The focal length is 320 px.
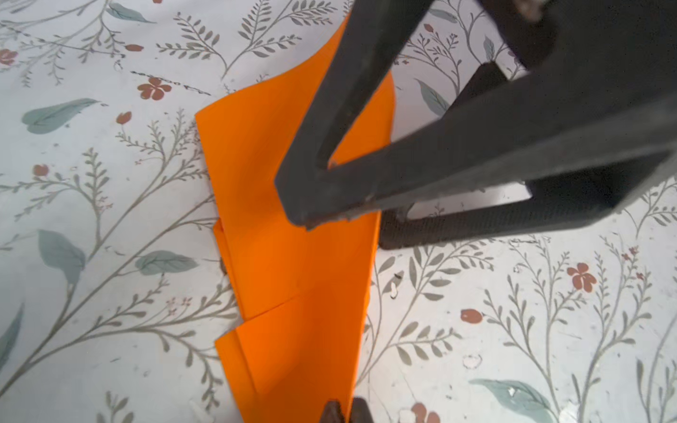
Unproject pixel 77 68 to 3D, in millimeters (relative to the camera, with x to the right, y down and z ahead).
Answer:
(-142, -72, 184)

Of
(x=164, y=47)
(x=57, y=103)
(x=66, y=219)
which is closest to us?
(x=66, y=219)

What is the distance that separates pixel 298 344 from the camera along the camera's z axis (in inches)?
4.48

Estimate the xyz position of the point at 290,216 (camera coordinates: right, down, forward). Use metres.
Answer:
(-0.012, 0.001, 0.083)

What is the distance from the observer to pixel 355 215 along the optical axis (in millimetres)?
74

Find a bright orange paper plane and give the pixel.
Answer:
(295, 259)

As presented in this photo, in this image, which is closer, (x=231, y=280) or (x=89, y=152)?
(x=231, y=280)

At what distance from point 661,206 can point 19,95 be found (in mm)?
348

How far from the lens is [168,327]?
118 mm

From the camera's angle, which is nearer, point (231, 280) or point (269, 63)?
point (231, 280)

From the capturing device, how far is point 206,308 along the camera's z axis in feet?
0.404

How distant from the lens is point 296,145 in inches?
3.26

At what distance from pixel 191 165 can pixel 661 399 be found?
22.4cm

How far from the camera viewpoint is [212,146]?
15.5 centimetres

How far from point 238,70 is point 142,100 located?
0.177 ft

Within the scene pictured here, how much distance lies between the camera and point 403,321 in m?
0.127

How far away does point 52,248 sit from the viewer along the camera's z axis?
0.427 feet

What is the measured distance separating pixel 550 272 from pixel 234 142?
0.160 m
